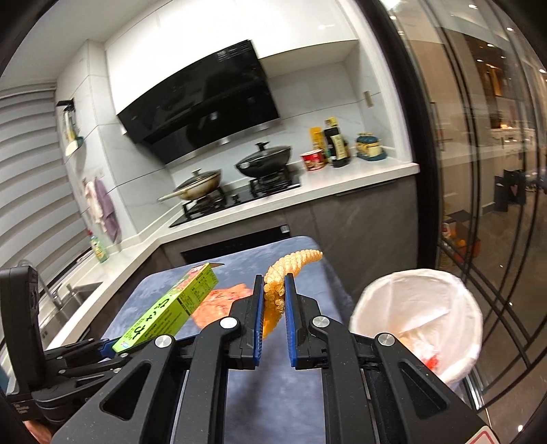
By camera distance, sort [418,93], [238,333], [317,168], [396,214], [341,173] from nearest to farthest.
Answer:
[238,333], [418,93], [396,214], [341,173], [317,168]

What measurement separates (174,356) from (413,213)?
1.06 m

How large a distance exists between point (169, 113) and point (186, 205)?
564 millimetres

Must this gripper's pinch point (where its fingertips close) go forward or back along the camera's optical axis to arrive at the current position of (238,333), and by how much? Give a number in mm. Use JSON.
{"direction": "back", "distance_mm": 55}

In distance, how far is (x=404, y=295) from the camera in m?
0.39

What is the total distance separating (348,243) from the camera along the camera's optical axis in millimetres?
943

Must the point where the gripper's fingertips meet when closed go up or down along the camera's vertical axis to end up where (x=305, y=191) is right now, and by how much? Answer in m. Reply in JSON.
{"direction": "up", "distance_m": 0.195}

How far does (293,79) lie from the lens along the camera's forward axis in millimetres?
1121

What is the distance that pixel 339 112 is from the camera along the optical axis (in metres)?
1.19

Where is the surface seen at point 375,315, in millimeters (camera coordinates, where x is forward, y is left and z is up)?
(377, -208, -176)

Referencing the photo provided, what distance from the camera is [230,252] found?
1.02m

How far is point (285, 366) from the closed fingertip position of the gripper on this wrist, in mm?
242

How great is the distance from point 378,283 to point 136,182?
1315 mm

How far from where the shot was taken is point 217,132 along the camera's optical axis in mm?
1225

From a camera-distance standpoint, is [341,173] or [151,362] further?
[341,173]

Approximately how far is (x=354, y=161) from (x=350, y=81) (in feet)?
1.91

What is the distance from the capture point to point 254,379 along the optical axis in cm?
27.8

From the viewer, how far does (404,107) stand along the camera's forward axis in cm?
68.3

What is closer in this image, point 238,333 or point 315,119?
point 238,333

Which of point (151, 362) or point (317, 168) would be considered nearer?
point (151, 362)

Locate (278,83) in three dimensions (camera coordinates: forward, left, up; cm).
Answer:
(114.2, -2.2, 94.6)

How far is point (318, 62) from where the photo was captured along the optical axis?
39.15 inches

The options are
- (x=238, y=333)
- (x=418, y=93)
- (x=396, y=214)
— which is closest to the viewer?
(x=238, y=333)

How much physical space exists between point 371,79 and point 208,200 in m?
1.15

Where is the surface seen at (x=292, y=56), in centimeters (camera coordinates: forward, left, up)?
(83.2, -9.1, 90.2)

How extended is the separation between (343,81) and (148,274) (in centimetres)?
160.6

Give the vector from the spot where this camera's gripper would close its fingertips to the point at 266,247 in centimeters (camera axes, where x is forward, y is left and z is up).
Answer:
(54.9, 2.7, -2.1)
